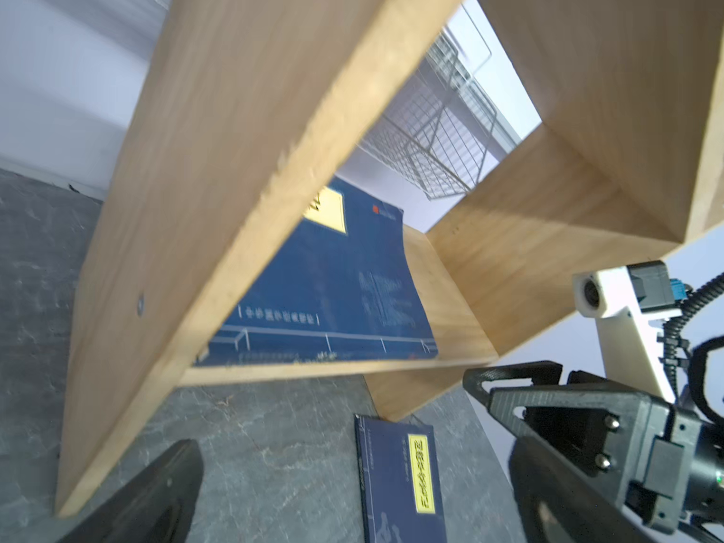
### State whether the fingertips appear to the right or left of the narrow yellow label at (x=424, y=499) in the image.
left

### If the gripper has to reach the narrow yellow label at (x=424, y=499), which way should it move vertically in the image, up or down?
down

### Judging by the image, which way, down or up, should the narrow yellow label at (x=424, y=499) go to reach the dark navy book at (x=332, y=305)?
up

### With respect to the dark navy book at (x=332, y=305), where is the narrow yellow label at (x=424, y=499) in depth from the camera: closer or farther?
farther

